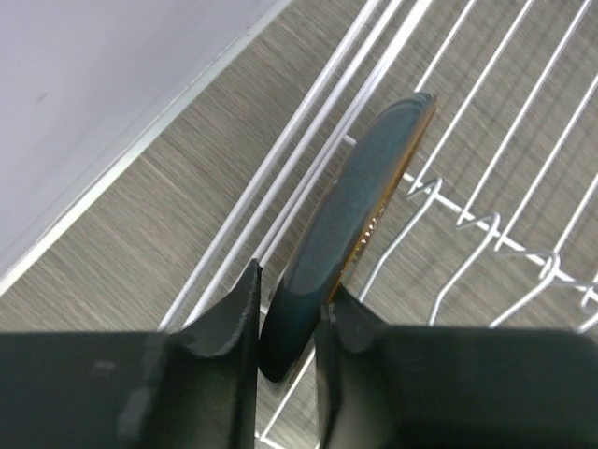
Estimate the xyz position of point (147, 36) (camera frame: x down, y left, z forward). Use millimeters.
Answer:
(-96, 77, 183)

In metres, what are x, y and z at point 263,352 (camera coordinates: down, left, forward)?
(0.038, 0.011, 0.111)

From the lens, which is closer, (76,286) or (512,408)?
(512,408)

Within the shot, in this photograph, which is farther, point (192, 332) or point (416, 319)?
point (416, 319)

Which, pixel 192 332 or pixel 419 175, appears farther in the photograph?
pixel 419 175

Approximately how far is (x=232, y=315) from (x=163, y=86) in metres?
0.182

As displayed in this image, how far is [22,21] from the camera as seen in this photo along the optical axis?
0.433 feet

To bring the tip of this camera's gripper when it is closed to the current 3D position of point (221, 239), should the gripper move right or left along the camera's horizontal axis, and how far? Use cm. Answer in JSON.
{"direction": "left", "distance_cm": 4.4}

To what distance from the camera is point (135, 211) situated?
0.736 feet

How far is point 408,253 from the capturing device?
23.1cm

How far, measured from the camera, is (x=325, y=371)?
10.4cm

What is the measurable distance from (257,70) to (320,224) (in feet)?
0.528

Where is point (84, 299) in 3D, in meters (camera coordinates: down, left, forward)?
(0.045, 0.131, 0.222)

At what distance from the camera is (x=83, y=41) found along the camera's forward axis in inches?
6.21

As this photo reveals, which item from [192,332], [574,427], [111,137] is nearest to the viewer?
[574,427]

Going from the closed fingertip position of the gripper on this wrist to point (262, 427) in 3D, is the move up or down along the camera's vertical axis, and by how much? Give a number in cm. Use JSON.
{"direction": "down", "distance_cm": 10.5}

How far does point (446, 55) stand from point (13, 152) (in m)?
0.250

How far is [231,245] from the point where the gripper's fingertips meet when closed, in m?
0.087

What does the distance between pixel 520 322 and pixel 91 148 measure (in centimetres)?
28.7

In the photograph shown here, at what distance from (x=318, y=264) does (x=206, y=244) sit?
13.7 centimetres

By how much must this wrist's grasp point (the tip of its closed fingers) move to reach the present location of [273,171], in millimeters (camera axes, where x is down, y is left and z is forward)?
(-52, 13, 78)

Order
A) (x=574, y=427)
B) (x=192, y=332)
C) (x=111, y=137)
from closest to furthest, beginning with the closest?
(x=574, y=427)
(x=192, y=332)
(x=111, y=137)

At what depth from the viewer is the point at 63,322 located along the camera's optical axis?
8.70 inches

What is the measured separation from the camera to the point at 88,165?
22.1 centimetres

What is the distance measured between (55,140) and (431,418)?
21.8cm

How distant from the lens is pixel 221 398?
6.3cm

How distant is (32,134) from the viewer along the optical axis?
0.572 feet
